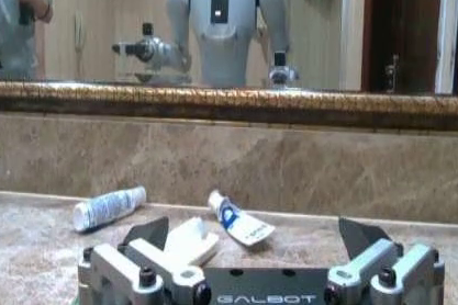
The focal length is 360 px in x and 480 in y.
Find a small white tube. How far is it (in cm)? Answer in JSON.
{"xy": [248, 230], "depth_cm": 58.5}
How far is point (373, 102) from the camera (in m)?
0.635
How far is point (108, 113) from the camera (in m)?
0.706
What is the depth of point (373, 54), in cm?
149.9
